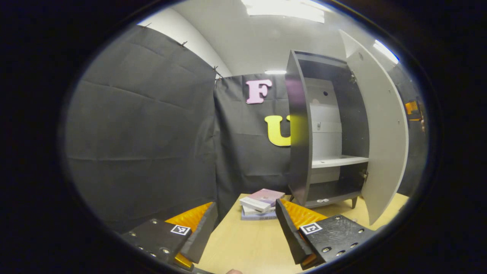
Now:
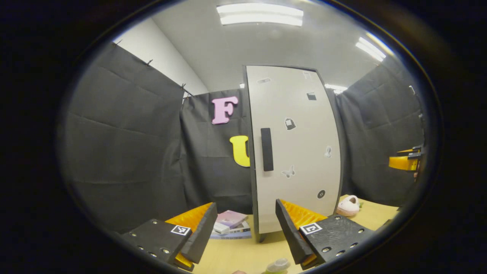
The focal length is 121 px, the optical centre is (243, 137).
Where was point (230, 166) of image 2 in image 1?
[264, 144]
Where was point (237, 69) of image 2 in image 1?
[265, 57]
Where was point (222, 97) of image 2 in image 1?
[256, 79]
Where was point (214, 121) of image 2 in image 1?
[248, 101]
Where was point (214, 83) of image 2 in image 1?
[240, 69]
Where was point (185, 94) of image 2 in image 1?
[217, 76]
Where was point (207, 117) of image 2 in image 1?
[241, 97]
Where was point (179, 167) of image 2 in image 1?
[212, 144]
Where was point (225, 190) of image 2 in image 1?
[258, 168]
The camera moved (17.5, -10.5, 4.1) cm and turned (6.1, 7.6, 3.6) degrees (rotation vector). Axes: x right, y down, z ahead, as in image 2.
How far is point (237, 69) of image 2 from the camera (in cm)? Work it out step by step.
Match in image 1: (265, 57)
Lens distortion: too large to triangulate
Estimated depth ≈ 245.4 cm
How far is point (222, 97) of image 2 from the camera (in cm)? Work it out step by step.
Match in image 1: (256, 79)
Lens distortion: too large to triangulate
Estimated depth ≈ 130.8 cm
